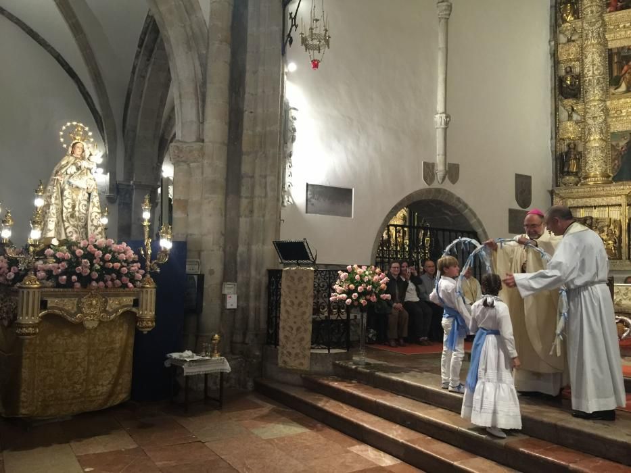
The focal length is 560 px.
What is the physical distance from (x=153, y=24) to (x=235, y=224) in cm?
598

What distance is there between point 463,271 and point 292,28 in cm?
567

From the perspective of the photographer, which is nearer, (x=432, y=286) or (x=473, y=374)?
(x=473, y=374)

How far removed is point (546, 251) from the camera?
5.72 metres

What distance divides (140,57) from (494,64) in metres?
8.04

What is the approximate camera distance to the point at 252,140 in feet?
28.5

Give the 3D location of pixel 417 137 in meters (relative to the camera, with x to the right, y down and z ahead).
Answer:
(2.07, -2.01, 11.40)

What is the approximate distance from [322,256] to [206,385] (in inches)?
140

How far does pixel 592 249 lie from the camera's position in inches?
187

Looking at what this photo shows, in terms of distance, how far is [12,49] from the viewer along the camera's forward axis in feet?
42.3

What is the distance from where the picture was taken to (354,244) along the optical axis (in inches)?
406

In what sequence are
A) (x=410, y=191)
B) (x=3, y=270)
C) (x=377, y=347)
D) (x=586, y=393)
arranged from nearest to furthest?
(x=586, y=393)
(x=3, y=270)
(x=377, y=347)
(x=410, y=191)

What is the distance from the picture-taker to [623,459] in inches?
160

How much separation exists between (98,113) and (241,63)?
6.78 metres

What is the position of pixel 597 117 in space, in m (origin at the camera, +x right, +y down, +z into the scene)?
(6.43, -2.71, 12.81)

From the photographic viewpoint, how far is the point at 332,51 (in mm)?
10250

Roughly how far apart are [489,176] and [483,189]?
0.36 meters

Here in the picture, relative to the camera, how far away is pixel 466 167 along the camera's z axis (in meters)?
12.0

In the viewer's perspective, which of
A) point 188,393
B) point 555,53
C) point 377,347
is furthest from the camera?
point 555,53

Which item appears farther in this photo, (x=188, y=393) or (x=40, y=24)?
(x=40, y=24)

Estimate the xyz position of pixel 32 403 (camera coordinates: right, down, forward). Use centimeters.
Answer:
(-301, 177, 598)

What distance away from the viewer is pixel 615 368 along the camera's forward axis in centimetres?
459

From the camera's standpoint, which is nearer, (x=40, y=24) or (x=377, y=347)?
(x=377, y=347)
